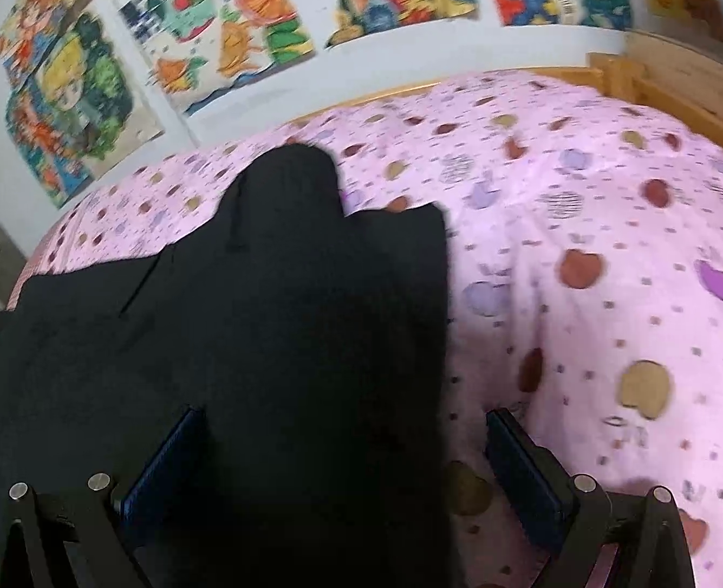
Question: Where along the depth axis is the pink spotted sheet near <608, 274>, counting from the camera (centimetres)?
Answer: 8.6 cm

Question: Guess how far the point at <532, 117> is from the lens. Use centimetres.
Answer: 17.5 cm

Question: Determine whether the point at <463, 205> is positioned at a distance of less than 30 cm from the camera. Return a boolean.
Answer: true

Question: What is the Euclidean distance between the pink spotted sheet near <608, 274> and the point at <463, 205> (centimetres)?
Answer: 7.8 cm

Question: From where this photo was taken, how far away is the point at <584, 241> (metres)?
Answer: 0.100 m

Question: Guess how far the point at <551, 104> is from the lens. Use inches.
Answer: 7.1 in

